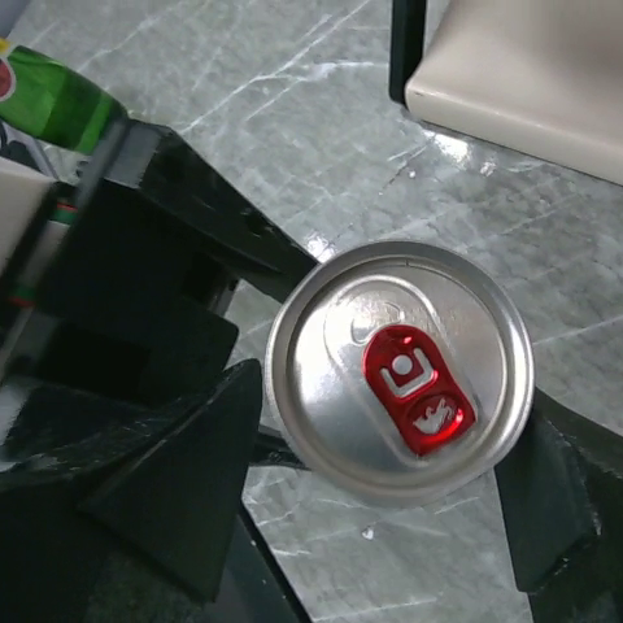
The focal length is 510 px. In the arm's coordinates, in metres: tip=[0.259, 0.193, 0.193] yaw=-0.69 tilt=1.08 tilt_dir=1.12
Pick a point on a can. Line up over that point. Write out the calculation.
Can: pixel (400, 369)
Where the gripper would land: (370, 372)
Offset right in the image ≈ 0.023 m
Offset up in the image ≈ -0.001 m
Image right, in the arm's axes = (cos(yaw), sin(yaw)) = (cos(-0.69), sin(-0.69)) = (0.771, -0.637)
Image up, in the arm's axes = (-sin(yaw), cos(yaw)) = (0.637, 0.771)
Move = offset right × image right + offset up × image up = 0.023 × (0.771, -0.637) + (-0.001) × (0.637, 0.771) = (0.017, -0.015) m
Goal = tip + move = (0.259, 0.193) + (0.017, -0.015) = (0.276, 0.178) m
Distance to move = √(0.017² + (-0.015)²) = 0.023 m
Already lined up (within 0.02 m)? 0.023 ≥ 0.02, so no
